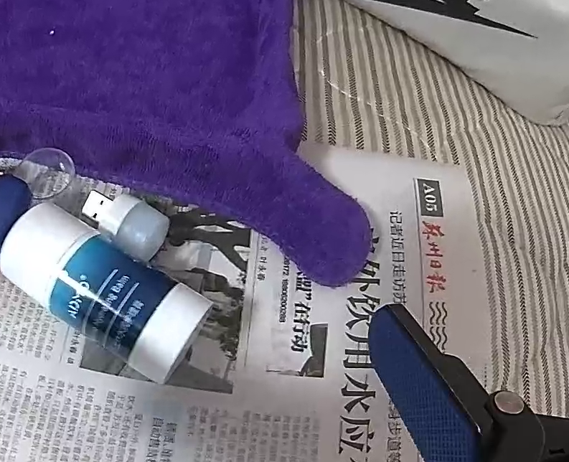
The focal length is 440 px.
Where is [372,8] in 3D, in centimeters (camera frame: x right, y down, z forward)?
(6.9, -15.3, 28.0)

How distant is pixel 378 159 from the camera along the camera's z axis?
225mm

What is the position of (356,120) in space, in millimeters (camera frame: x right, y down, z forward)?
(42, -61, 242)

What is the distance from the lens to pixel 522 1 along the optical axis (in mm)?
216

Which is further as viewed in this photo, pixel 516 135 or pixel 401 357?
pixel 516 135

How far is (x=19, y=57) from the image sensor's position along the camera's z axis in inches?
8.03

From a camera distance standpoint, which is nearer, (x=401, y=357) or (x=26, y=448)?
(x=401, y=357)

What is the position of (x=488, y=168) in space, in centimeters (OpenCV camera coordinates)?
(12.8, -3.4, 25.2)

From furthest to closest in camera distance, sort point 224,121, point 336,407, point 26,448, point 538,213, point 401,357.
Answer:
point 538,213
point 224,121
point 336,407
point 26,448
point 401,357

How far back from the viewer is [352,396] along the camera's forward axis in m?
0.17

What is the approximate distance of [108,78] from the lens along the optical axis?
21.1cm

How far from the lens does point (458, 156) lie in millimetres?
250

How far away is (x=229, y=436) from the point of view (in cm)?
15.4

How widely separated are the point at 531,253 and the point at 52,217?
250 mm

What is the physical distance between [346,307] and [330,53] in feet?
0.54

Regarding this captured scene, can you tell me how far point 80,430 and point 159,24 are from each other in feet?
0.74

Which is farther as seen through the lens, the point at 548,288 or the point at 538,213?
the point at 538,213

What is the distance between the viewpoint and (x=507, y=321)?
20.7cm

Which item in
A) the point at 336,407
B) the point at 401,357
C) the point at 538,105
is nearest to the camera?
the point at 401,357

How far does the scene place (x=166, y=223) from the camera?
0.17 m

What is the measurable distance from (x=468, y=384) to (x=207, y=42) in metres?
0.23

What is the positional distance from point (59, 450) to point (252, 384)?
0.08m

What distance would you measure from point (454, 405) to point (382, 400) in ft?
0.33
